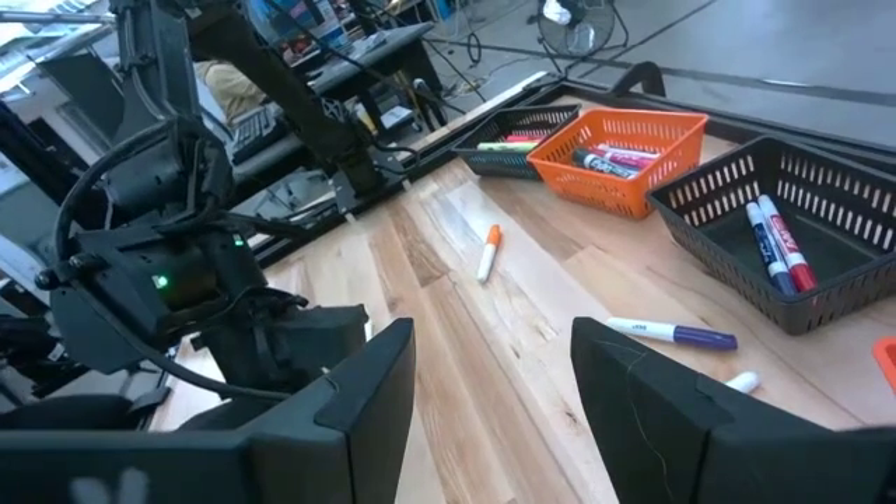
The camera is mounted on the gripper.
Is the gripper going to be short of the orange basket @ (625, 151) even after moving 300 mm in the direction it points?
yes

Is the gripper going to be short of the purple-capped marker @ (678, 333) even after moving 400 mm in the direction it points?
no

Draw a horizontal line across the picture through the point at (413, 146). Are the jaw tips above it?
No.

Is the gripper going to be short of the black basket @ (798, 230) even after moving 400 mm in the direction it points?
no

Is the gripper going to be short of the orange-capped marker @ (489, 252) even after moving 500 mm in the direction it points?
no

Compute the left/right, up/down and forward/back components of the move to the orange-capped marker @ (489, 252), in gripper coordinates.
The fingertips will meet the orange-capped marker @ (489, 252) after a gripper-frame move of 31 mm right, 115 mm down and 361 mm forward.

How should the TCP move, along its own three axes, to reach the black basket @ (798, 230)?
In gripper coordinates, the offset from the fingertips to the black basket @ (798, 230) is 254 mm right, 48 mm down and 231 mm forward.

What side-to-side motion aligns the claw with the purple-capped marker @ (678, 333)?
I need to move sideways to line up with the purple-capped marker @ (678, 333), and the move is 146 mm right.

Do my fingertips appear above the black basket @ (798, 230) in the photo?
No.

